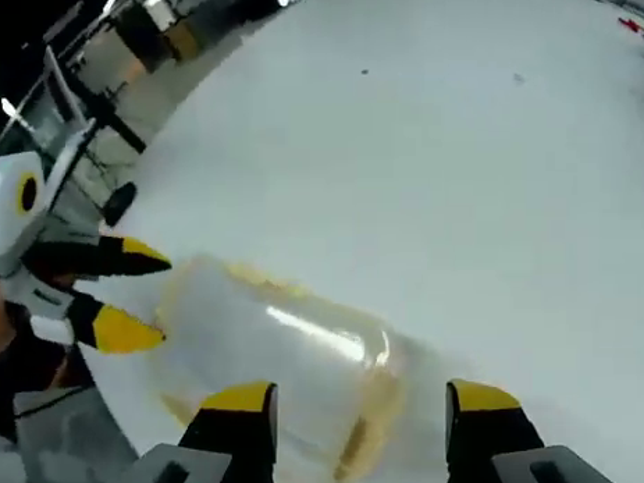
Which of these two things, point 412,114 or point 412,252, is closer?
point 412,252

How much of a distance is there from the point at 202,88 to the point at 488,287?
734 millimetres

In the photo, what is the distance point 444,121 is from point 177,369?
15.23 inches

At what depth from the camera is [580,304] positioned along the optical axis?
0.149 meters

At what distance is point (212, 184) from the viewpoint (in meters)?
0.379

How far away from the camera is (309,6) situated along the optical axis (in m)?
0.696

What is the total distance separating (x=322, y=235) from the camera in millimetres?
267

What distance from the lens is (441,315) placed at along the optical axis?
194 mm

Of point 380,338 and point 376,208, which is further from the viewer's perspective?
point 376,208

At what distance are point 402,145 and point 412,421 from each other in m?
0.248

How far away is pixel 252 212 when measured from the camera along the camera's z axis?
1.046ft

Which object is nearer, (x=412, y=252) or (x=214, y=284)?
(x=412, y=252)

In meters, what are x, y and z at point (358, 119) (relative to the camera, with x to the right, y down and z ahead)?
(0.040, -0.144, 0.324)

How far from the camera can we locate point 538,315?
162 millimetres

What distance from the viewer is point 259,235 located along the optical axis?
298 millimetres

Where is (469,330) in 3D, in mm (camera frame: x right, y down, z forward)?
(101, 63, 181)

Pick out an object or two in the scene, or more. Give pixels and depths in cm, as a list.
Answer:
- yellow latch [356,439]: 17.7 cm

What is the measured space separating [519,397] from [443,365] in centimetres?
6.2
